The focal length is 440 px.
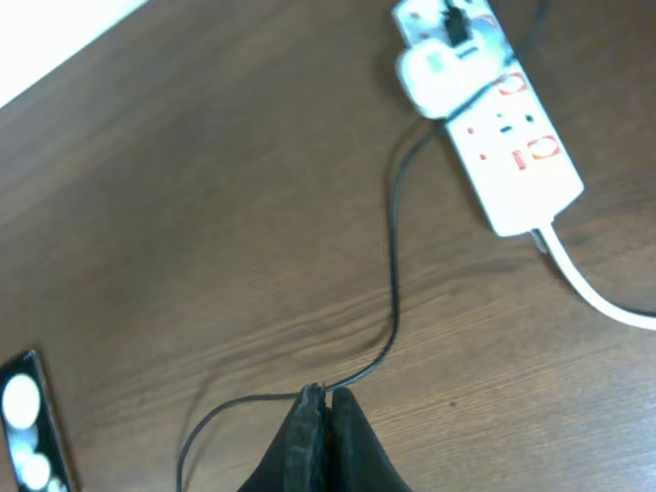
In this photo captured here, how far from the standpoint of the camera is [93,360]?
17.97 inches

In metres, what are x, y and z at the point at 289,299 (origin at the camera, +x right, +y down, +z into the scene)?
(-0.034, 0.047, 0.389)

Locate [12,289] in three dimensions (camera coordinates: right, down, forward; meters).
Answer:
(-0.364, 0.050, 0.510)

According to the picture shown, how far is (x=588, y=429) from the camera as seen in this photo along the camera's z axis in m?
0.30

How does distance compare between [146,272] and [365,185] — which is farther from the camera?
[146,272]

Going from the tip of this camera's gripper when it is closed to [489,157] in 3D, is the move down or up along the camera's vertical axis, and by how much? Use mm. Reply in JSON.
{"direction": "up", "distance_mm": 99}

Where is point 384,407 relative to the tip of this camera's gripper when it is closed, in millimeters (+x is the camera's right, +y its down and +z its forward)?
(44, 94, 256)

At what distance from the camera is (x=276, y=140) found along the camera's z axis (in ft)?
1.36

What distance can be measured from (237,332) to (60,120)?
1.118ft

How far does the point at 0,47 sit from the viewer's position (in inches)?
18.93

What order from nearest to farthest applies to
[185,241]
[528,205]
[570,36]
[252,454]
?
[528,205] < [570,36] < [252,454] < [185,241]

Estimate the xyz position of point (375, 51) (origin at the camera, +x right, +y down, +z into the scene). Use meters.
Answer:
(0.042, -0.172, 0.390)

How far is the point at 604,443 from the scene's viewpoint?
0.30 meters

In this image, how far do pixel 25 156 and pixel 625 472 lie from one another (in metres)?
0.66

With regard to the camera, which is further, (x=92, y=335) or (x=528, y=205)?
(x=92, y=335)

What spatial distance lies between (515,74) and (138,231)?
1.232 feet

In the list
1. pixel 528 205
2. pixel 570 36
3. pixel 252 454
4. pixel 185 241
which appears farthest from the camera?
pixel 185 241

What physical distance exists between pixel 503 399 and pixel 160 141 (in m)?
0.40

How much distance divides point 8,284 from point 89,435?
0.21 metres

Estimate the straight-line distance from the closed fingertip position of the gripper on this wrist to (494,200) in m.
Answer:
0.26

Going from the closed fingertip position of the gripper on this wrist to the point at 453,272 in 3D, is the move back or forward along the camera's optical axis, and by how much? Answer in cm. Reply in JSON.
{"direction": "forward", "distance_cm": 25.0}

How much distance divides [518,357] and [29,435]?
0.49m

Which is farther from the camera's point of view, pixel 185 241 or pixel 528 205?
pixel 185 241

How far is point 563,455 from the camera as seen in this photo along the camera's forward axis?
0.30m

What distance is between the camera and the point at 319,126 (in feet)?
1.31

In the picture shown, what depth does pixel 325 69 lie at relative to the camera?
0.41 meters

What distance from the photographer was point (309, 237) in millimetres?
390
